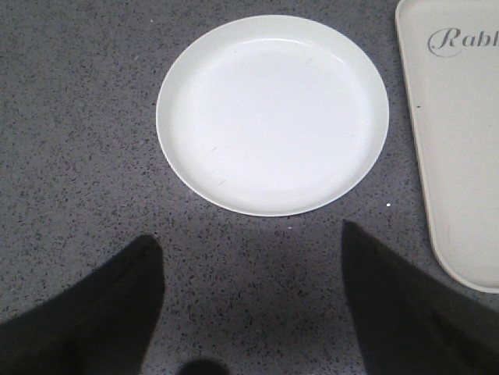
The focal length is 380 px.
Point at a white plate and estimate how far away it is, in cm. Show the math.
Pixel: (273, 107)
Endpoints: (157, 116), (387, 116)
Span in the image = 387 − 157 = 230 px
True span ≈ 18.4 cm
Distance from the camera = focal length × true span / span in the image = 380 × 18.4 / 230 = 30.4 cm
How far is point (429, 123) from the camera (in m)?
0.312
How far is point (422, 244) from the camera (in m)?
0.277
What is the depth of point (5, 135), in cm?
33.6
